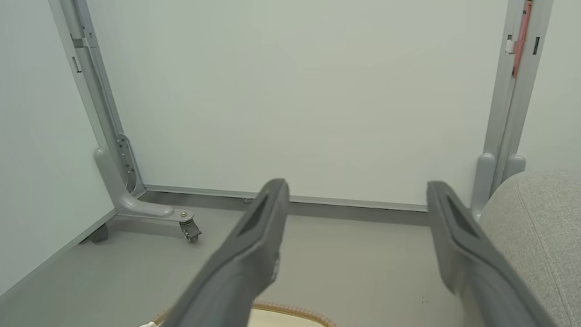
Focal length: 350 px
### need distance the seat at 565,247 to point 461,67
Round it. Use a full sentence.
The segment joining the seat at 565,247 and point 461,67 has a length of 19 inches.

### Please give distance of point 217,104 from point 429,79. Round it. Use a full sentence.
A string stretched from point 217,104 to point 429,79 would measure 21 inches.

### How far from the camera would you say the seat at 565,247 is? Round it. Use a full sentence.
From the lens, the seat at 565,247 is about 13 inches away.

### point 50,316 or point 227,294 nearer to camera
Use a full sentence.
Of point 227,294 and point 50,316, the one nearer the lens is point 227,294.

